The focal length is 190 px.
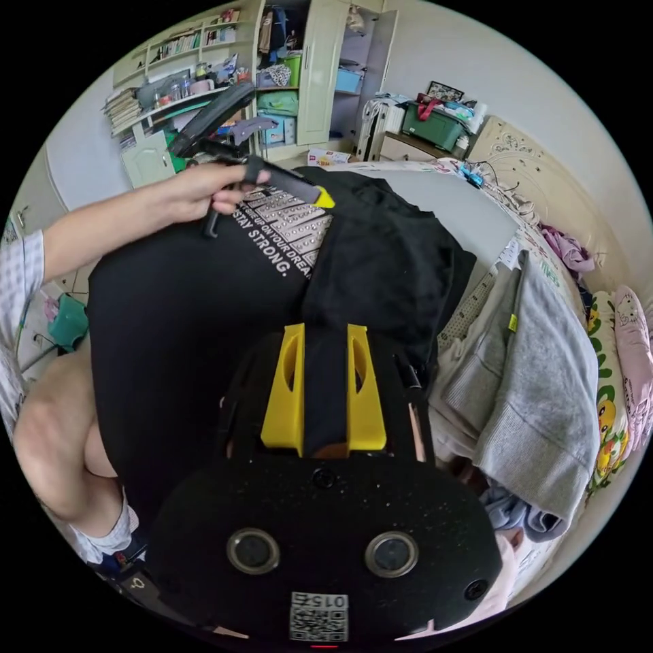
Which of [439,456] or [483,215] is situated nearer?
[439,456]

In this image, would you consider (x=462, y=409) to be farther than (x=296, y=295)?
No

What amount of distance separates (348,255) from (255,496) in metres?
0.298

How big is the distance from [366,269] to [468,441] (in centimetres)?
26.5

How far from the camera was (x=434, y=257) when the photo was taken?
310 mm

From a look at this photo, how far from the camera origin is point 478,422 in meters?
0.153

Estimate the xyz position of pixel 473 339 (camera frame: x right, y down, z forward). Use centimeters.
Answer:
(19.9, 1.1, 21.6)

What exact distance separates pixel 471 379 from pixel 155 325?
398 millimetres

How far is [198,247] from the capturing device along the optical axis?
0.251 meters

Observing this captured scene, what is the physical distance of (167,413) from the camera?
0.514 ft

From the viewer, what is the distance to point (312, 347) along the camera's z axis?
0.701ft

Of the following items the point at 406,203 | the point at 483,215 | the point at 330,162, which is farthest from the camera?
the point at 330,162

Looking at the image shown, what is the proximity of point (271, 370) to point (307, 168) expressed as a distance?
25.08 inches

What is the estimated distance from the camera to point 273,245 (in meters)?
0.286

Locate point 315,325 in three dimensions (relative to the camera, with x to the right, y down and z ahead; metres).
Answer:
(-0.014, -0.008, 0.232)

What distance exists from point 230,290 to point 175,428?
18.2cm

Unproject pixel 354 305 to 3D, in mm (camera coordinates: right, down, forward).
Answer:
(35, -34, 247)

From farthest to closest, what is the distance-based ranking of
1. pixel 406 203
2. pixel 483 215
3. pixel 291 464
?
pixel 483 215 → pixel 406 203 → pixel 291 464

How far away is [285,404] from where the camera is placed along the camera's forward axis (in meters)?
0.070

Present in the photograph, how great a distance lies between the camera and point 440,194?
514 millimetres

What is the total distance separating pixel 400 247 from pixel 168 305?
0.374 meters

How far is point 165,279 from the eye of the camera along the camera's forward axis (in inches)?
8.69

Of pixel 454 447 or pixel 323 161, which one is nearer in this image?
pixel 454 447
